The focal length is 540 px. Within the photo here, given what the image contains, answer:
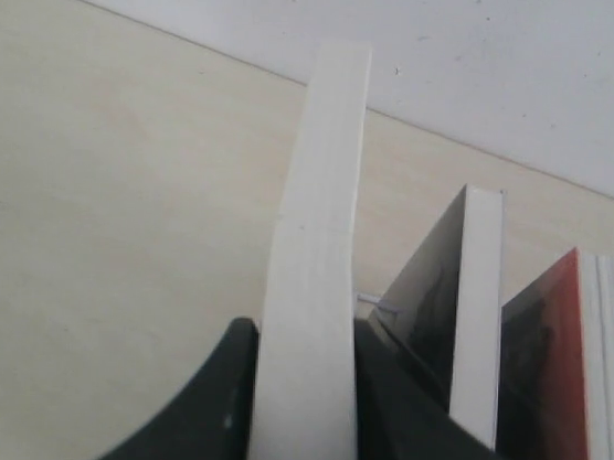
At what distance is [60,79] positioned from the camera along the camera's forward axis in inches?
17.35

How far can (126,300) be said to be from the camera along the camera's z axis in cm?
35.5

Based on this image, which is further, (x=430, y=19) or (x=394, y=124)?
(x=394, y=124)

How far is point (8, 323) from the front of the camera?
34.5 centimetres

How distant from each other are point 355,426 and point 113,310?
304 millimetres

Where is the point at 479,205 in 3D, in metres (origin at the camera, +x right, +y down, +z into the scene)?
(0.048, -0.007, 0.151)

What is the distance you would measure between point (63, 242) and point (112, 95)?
13.2 cm

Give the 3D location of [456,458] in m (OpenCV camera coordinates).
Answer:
(0.018, 0.028, 0.069)

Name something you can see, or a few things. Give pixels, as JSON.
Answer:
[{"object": "end book", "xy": [309, 246]}]

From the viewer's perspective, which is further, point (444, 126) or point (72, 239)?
point (444, 126)

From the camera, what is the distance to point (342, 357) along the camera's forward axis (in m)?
0.088

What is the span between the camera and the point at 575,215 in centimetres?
39.7

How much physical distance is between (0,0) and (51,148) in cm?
18.0

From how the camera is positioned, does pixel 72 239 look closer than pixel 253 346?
No

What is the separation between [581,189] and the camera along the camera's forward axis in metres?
0.408

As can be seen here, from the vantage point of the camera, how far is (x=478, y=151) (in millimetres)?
422

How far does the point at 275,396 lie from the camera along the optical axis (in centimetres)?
8.3

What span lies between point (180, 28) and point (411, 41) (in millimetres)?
204
